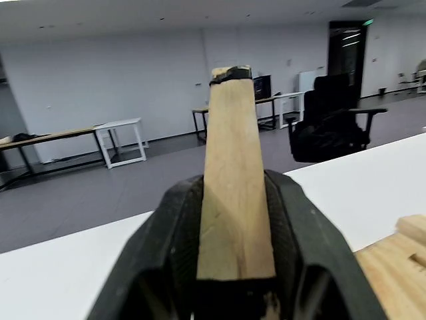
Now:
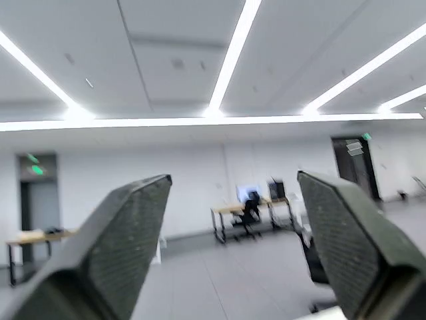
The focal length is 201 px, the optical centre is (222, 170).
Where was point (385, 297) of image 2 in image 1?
on the gripper
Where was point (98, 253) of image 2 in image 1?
on the gripper
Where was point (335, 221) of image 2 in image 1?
on the gripper
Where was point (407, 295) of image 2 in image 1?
on the gripper
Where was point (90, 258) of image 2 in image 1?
on the gripper
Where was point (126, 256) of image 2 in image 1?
on the gripper
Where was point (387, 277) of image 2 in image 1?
on the gripper
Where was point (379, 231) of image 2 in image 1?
on the gripper
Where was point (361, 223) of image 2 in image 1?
on the gripper
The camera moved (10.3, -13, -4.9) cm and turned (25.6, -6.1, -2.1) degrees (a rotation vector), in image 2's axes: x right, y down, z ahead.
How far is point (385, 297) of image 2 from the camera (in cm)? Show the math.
In image 1: it moves with the camera, so can't triangulate
Estimated depth: about 4.9 cm
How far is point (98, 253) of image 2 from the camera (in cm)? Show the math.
In image 1: it moves with the camera, so can't triangulate
Estimated depth: about 4.8 cm
